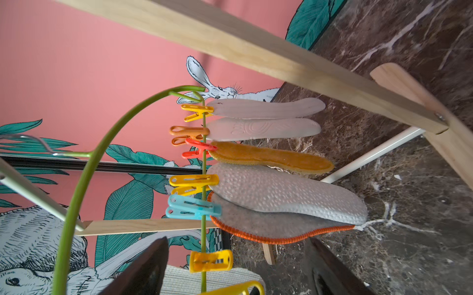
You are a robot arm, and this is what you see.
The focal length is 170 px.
Q: If the gripper moved sideways into the blue clip, which side of the gripper, right or left, would trail behind the contact, as the camera sees it?
A: right
Q: If someone named the wrong side of the white insole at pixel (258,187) for the blue clip from the camera's view, which side would the error say: left or right?
A: right
